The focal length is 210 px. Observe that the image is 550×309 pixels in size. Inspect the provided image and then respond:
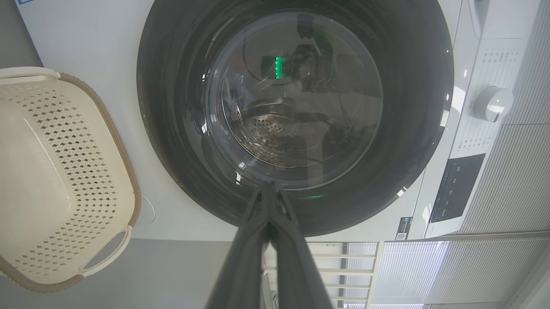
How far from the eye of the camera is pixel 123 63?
34.5cm

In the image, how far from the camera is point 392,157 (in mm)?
358

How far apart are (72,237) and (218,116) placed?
358mm

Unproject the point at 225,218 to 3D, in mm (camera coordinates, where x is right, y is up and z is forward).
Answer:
(-103, -110, 424)

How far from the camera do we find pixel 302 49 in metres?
0.325

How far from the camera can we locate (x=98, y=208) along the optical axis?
42.5 centimetres

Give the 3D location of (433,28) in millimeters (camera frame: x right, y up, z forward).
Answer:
(209, 183, 268)

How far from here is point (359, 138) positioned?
1.210 feet

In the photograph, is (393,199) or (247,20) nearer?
(247,20)

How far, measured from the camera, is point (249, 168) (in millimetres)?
418

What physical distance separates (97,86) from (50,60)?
9.9cm

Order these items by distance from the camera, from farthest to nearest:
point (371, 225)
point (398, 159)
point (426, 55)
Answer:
point (371, 225) > point (398, 159) > point (426, 55)

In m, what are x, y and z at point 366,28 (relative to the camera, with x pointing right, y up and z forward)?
(0.129, 0.196, 0.294)

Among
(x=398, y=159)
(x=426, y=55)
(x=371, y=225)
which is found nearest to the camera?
(x=426, y=55)

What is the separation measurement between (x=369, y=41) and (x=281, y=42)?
13.2 centimetres

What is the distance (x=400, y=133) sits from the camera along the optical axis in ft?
1.121

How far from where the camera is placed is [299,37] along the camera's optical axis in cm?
31.8

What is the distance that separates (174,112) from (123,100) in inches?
4.49

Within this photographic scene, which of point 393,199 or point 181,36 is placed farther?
point 393,199

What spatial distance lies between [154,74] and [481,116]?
540 millimetres

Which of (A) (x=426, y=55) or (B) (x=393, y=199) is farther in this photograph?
(B) (x=393, y=199)

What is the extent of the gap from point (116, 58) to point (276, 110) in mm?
288

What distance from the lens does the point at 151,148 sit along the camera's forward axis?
0.413m
